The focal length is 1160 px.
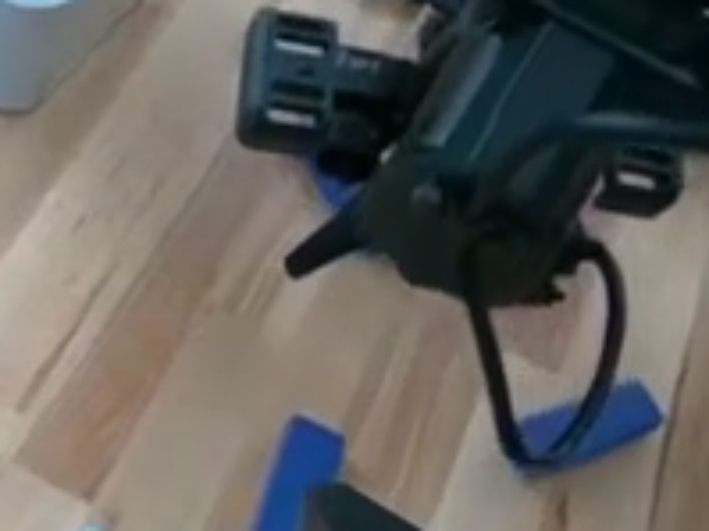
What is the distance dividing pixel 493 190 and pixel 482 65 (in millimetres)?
37

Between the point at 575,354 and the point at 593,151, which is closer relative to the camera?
the point at 593,151

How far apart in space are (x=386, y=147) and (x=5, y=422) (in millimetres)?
188

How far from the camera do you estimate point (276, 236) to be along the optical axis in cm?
56.5

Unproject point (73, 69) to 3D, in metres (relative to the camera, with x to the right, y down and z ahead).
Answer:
(-0.143, -0.100, 0.578)

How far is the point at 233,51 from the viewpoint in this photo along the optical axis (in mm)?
624

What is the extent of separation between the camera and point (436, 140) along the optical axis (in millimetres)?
340

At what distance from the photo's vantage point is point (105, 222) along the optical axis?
53.3 cm

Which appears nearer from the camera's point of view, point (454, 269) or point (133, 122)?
point (454, 269)

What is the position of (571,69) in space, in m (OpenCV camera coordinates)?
(0.057, -0.053, 0.341)

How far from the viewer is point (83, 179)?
0.54 m

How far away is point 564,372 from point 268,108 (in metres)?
0.23

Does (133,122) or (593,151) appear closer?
(593,151)

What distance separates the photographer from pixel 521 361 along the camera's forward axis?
576 millimetres

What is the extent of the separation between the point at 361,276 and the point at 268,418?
0.10 metres

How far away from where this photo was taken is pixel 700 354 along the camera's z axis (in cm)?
61.8

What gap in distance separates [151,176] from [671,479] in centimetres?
27.9

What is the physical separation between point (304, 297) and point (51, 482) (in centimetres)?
15.6

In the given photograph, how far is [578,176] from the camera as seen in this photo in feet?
1.12

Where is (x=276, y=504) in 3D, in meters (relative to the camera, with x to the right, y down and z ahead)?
(-0.033, 0.098, 0.474)

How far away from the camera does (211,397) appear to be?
1.646 feet
